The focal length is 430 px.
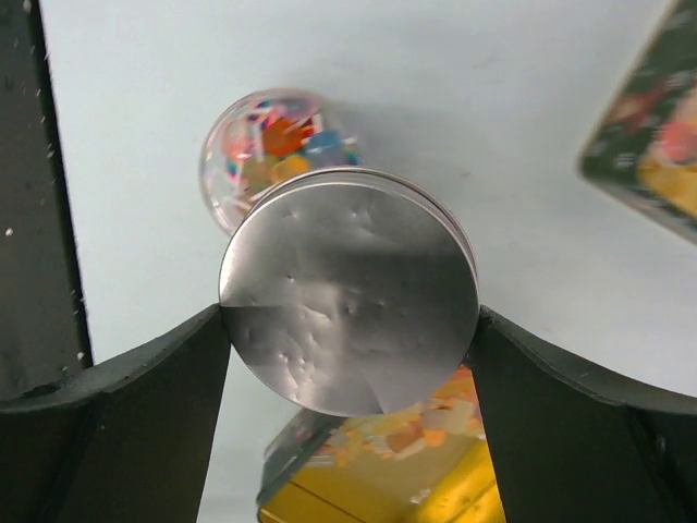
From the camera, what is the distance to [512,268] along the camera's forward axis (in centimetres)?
29.6

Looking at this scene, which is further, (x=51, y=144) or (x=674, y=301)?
(x=674, y=301)

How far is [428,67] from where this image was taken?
0.254 meters

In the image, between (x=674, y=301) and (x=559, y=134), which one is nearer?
(x=559, y=134)

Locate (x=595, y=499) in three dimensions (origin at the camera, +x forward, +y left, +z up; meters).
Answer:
(0.072, -0.042, -0.042)

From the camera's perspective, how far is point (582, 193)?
28.4cm

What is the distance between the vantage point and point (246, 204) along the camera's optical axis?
240 millimetres

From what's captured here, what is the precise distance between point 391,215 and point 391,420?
21.1 cm

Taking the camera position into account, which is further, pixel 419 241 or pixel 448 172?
pixel 448 172

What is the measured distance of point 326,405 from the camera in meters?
0.147

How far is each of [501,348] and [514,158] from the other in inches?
7.64

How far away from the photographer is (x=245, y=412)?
0.313 m

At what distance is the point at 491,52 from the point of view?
0.254m

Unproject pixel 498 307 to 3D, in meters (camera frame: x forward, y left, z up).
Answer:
(0.304, -0.106, -0.035)

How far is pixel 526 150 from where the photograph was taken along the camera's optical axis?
27.3 cm

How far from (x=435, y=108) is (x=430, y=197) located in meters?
0.153

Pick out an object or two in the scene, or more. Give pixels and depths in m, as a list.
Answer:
- round silver lid [349, 292]: 0.131 m

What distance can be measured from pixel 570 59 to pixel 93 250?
322 mm
